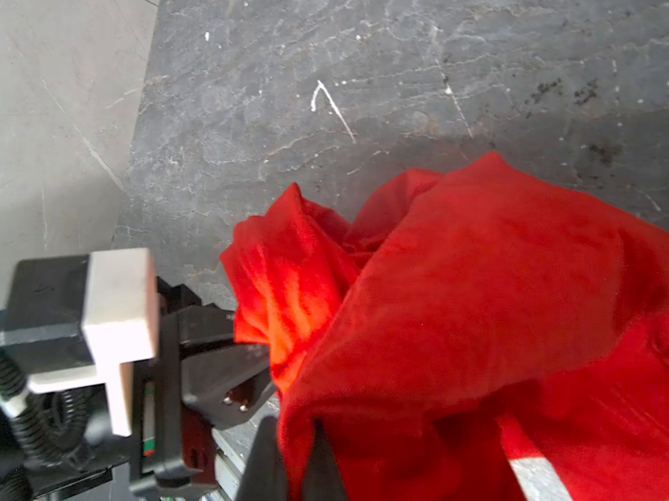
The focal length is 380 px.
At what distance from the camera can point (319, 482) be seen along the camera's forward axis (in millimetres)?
75

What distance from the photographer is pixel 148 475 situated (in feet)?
0.586

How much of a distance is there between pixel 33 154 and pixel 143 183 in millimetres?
177

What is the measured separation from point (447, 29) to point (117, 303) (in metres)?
0.256

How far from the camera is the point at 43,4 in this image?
459 mm

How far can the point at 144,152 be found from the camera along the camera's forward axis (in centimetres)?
50.7

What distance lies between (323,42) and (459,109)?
0.141 metres

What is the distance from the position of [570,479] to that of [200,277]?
1.138ft

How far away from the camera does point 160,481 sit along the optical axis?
180 mm

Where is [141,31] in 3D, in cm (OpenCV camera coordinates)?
(-31.4, -33.3, 56.4)

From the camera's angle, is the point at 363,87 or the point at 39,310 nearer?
the point at 39,310

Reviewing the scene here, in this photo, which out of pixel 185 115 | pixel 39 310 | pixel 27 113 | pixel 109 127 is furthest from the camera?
pixel 109 127

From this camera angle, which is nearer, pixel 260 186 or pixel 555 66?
pixel 555 66

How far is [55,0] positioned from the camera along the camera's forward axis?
46.8cm

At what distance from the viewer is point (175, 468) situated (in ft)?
0.581

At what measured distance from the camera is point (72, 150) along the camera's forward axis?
0.545 meters

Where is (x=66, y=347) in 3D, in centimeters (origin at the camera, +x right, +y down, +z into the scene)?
(-9.4, 3.2, 12.8)

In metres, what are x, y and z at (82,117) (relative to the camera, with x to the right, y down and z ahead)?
(-0.393, -0.193, 0.541)

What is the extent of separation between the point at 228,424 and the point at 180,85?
1.324 ft

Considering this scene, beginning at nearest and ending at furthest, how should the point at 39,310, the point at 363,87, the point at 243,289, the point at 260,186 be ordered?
the point at 39,310 → the point at 243,289 → the point at 363,87 → the point at 260,186

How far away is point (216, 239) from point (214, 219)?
2.0 cm

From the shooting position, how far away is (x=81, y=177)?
0.566 m

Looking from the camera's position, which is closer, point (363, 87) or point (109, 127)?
point (363, 87)
